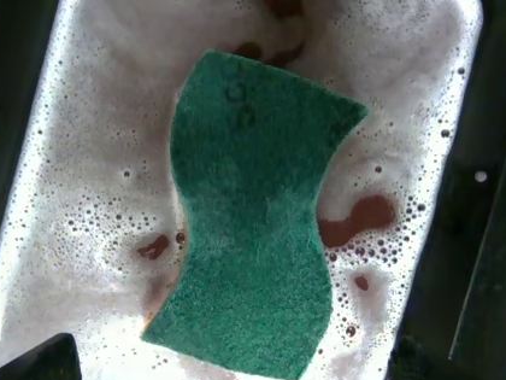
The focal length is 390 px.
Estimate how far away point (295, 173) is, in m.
0.145
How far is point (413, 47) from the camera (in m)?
0.167
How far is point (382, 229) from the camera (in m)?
0.171
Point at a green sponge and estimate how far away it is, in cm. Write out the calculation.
Location: (263, 126)
Edge pixels: (225, 367), (277, 69)
Span in the image = sqrt((277 - 225)**2 + (367 - 69)**2) = 303 px
True span ~ 11.2 cm
Distance from the camera = focal length * true span / span in the image = 390 * 11.2 / 303 = 14.4 cm
